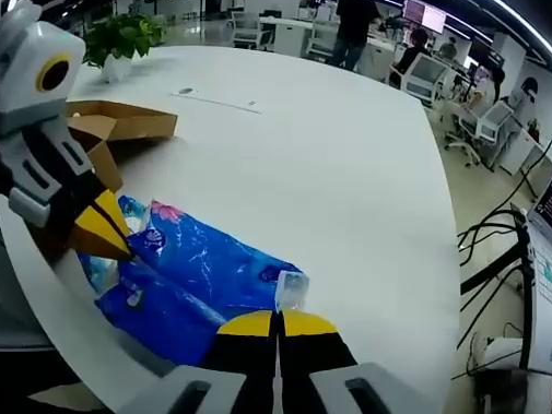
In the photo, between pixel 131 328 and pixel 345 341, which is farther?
pixel 345 341

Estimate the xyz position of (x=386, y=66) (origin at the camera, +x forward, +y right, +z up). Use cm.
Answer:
(219.3, 134.4, 172.7)

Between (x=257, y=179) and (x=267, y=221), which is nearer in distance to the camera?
(x=267, y=221)

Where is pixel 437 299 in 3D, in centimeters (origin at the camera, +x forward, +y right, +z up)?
(23.7, 21.9, -12.5)

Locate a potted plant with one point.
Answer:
(128,36)

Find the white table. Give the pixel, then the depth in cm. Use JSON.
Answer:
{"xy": [308, 148], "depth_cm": 41.2}

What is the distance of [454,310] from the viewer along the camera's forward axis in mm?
225

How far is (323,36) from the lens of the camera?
2.347 metres

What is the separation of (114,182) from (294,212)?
0.283m

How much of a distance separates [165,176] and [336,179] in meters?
0.274

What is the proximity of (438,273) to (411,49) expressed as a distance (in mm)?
2543

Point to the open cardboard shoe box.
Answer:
(112, 126)

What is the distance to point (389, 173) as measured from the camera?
395 millimetres

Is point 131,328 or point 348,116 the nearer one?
point 131,328

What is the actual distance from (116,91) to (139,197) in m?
0.595

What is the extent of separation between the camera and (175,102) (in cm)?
50.8

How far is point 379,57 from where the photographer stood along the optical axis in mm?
2148

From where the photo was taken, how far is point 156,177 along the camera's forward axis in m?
0.332

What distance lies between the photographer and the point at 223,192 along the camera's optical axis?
32.3 cm

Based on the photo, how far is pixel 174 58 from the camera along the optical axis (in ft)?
2.718
